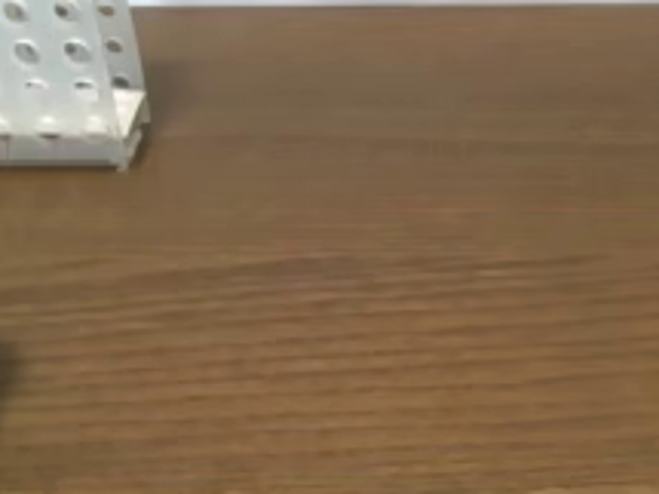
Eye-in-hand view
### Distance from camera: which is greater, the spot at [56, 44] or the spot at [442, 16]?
The spot at [442, 16]

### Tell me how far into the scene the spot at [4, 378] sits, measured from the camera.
371 mm

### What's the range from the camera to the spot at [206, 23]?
606 mm

